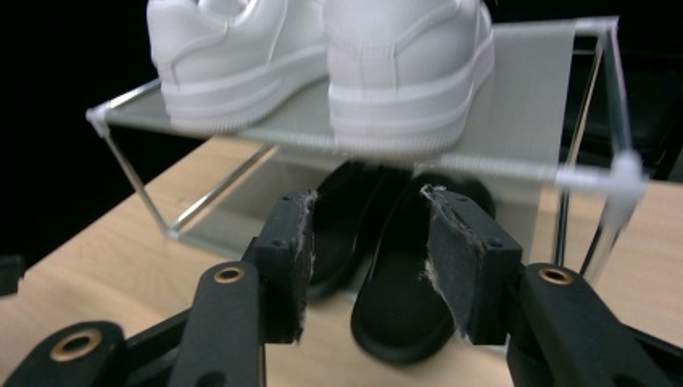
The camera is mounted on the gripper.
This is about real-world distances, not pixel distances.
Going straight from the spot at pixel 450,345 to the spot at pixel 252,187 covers 37 cm.
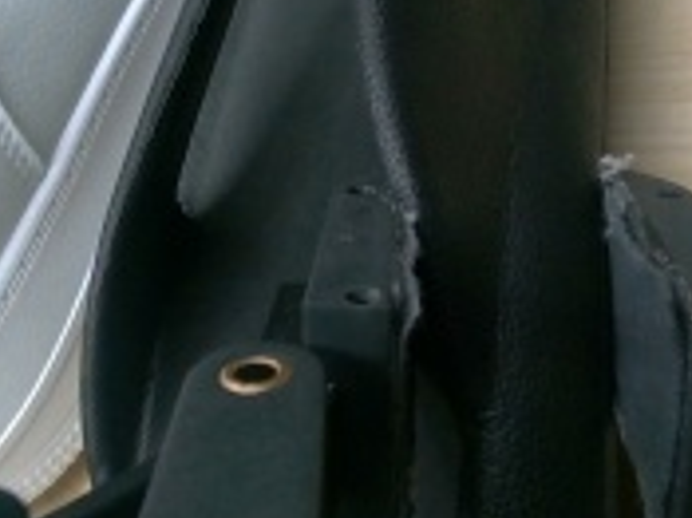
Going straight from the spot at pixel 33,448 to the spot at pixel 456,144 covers 14 cm.
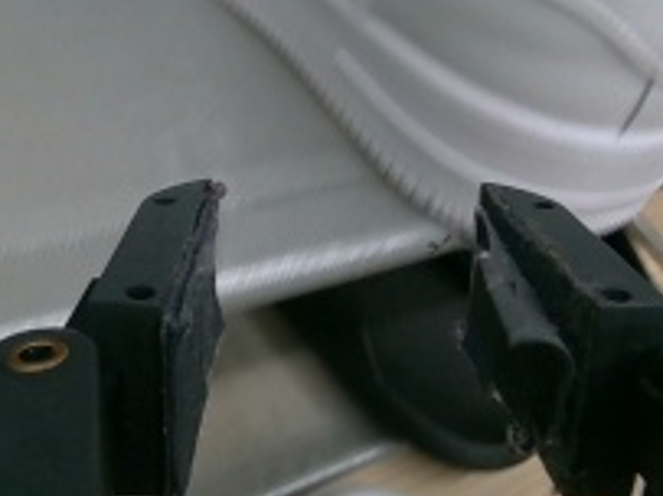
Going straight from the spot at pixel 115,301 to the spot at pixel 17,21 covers 18 cm.
